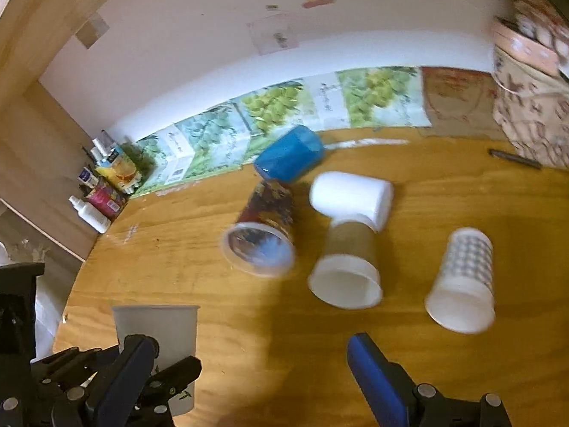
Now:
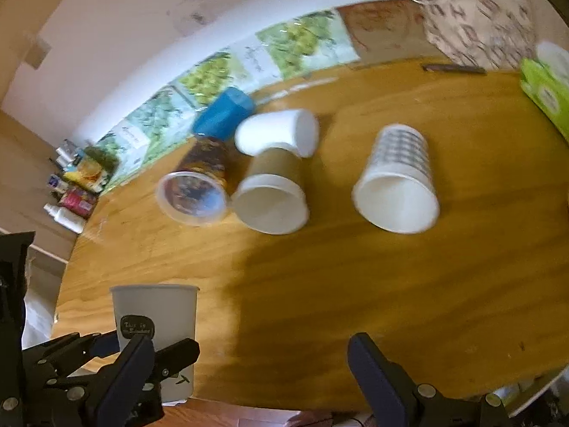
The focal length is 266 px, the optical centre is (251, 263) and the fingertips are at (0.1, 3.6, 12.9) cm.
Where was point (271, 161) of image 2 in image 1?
[355, 238]
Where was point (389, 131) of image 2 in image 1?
[467, 237]
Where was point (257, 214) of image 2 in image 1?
[331, 289]
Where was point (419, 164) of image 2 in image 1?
[489, 281]
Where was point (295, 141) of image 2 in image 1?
[376, 218]
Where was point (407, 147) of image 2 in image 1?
[482, 261]
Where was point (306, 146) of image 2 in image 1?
[381, 221]
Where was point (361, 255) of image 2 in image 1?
[416, 345]
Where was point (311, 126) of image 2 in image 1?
[387, 200]
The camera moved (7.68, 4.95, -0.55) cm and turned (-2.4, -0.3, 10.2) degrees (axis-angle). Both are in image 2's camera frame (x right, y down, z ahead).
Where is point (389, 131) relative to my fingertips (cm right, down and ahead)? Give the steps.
In image 1: (467, 237)
Lens distortion: too large to triangulate
Estimated depth ~ 19.8 cm
Right of the camera ~ 12.7 cm
Down from the camera ~ -12.2 cm
From the fingertips = (right, down, depth) - fingertips = (12.7, -12.2, 19.8) - (0.1, 3.6, 12.9) = (12.6, -15.8, 6.9) cm
Would the fingertips close on that exact spot? no
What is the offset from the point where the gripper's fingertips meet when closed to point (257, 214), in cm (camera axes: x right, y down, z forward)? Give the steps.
In image 1: (331, 289)
Lens distortion: small
With the camera's turn undone = (331, 289) rotated by (2.4, 0.3, -10.2) degrees = (335, 263)
Parallax in x = 335 - 257 = 78 px
Pixels from centre = 335 - 251 = 84 px
Depth = (focal length * move right - pixels from centre * move ahead) / parallax = (266 * 7.68 - 84 * (-0.55)) / 78 = (2042.88 - (-46.2)) / 78 = 2089.08 / 78 = 26.8 cm
Right of the camera = (x - centre x) * depth / focal length = (257 - 251) * 26.8 / 266 = 0.6 cm
Down from the camera = (y - centre y) * depth / focal length = (214 - 263) * 26.8 / 266 = -4.9 cm
From the fingertips = (right, down, depth) - fingertips = (0.6, -4.9, 26.8) - (0.1, 3.6, 12.9) = (0.5, -8.5, 13.9) cm
Would the fingertips close on that exact spot? no
